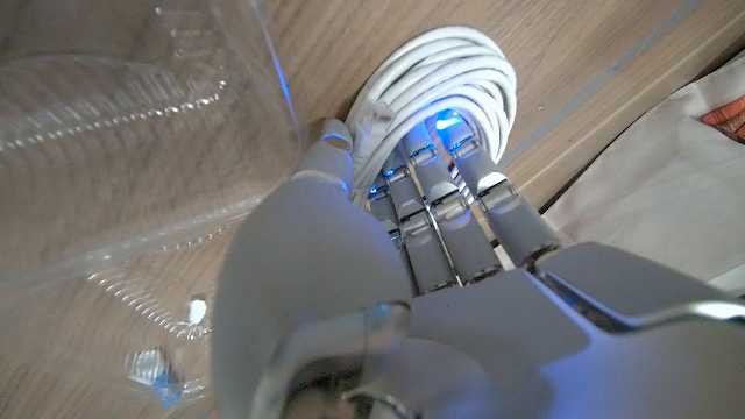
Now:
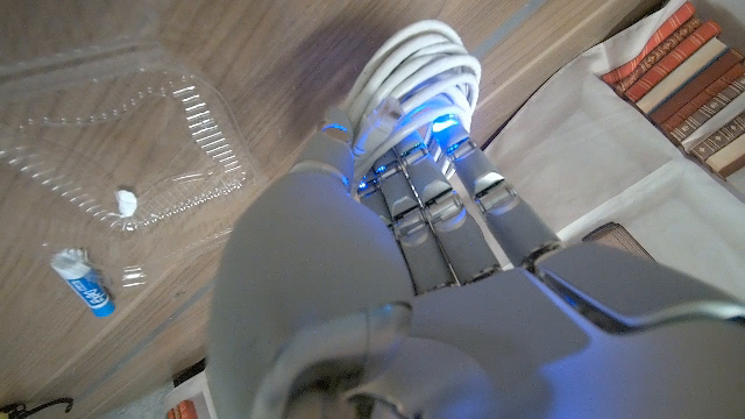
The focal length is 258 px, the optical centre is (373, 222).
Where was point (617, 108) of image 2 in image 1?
[734, 154]
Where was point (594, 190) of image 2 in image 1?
[719, 252]
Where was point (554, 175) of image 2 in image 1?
[654, 233]
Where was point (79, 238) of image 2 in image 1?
[152, 346]
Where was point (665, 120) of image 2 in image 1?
out of view
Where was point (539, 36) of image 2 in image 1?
[624, 89]
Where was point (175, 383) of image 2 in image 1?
out of view
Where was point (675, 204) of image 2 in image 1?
out of view
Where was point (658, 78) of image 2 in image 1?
out of view
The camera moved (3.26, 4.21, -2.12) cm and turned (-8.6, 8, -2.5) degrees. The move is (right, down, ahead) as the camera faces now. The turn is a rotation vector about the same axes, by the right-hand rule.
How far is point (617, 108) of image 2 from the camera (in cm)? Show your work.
In image 1: (734, 154)
Lens distortion: small, but non-square pixels can throw off triangulation
Estimated depth ≈ 35.4 cm
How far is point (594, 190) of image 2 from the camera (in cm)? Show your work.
In image 1: (719, 252)
Lens distortion: small
With the camera's turn undone = (719, 252) rotated by (8.6, -8, 2.5) degrees = (631, 224)
Disparity in x = 631 − 594 = 37 px
Pixels from centre = 631 − 373 = 258 px
Depth = (focal length × move right − pixels from centre × move ahead) ÷ disparity = (258 × 3.26 − 258 × (-2.12)) ÷ 37 = (841.08 − (-546.96)) ÷ 37 = 1388.04 ÷ 37 = 37.5 cm
